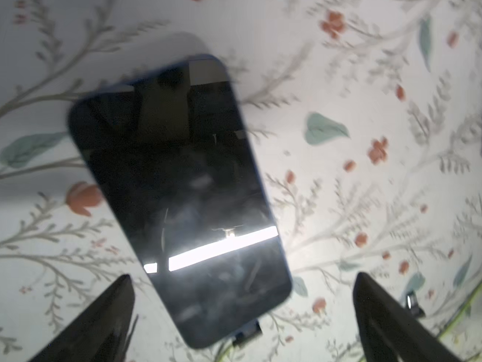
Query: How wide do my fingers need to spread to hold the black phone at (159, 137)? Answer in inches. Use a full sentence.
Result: A gripper closing on the black phone at (159, 137) needs an opening of about 3.0 inches.
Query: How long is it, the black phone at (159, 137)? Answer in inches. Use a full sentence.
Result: End to end, the black phone at (159, 137) spans about 6.1 inches.
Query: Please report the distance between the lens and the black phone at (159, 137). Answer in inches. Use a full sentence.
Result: The depth of the black phone at (159, 137) is 4.7 inches.
